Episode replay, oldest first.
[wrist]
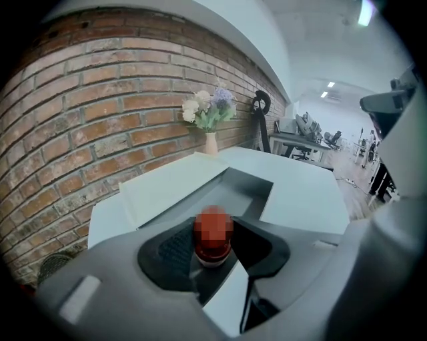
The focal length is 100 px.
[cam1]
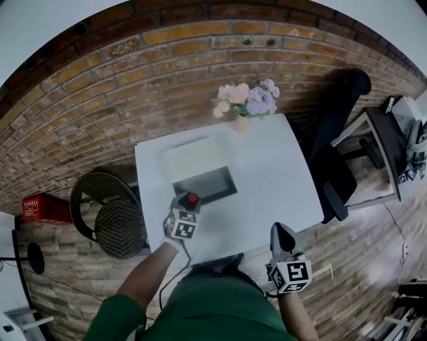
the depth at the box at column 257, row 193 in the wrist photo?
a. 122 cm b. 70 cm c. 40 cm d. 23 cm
d
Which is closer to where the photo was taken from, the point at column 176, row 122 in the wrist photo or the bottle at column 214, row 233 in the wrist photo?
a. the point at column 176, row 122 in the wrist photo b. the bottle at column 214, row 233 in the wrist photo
b
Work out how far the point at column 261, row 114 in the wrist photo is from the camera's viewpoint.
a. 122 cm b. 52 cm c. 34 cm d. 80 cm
b
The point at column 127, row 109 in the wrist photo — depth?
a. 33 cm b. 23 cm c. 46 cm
b
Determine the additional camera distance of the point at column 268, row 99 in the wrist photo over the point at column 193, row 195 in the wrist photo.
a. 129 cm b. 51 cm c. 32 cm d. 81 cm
c
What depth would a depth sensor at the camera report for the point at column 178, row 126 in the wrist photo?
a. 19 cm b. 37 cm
b
